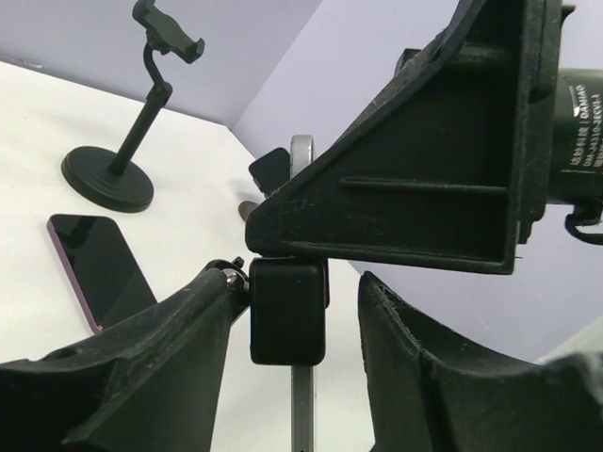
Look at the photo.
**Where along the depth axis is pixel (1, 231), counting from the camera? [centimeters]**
about 37cm

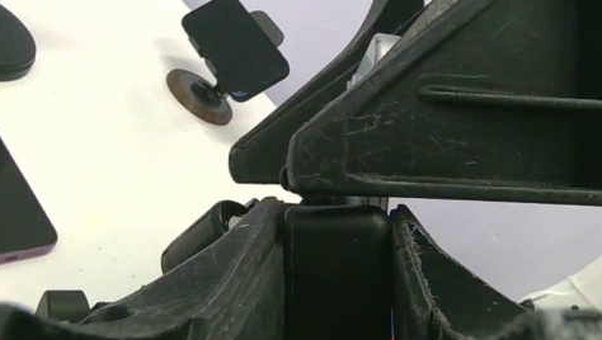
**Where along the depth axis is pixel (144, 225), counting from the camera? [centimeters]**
about 46cm

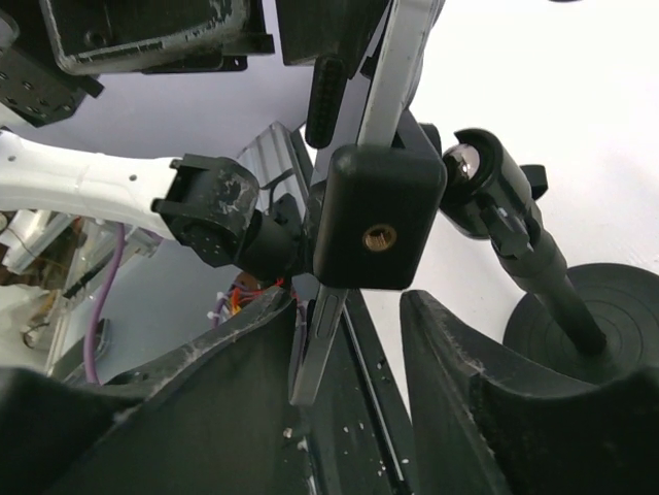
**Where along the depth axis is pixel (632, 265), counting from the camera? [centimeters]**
about 27cm

